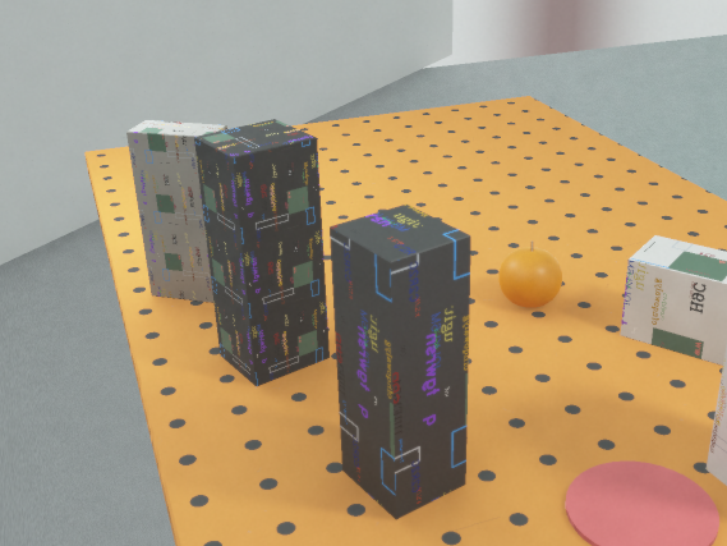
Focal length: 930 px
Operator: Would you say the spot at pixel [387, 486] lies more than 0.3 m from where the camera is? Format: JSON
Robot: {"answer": true}
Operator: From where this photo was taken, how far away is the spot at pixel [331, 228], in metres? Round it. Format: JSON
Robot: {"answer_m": 0.60}
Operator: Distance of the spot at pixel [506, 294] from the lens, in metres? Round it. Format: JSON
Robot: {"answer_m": 0.90}
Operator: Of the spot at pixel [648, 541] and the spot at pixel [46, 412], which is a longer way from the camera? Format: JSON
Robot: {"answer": "spot at pixel [46, 412]"}
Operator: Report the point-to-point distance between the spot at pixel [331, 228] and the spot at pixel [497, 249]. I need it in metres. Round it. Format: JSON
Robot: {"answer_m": 0.46}
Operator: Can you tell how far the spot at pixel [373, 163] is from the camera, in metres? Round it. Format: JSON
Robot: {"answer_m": 1.30}
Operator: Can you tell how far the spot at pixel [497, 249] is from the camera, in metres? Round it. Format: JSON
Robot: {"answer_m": 1.03}
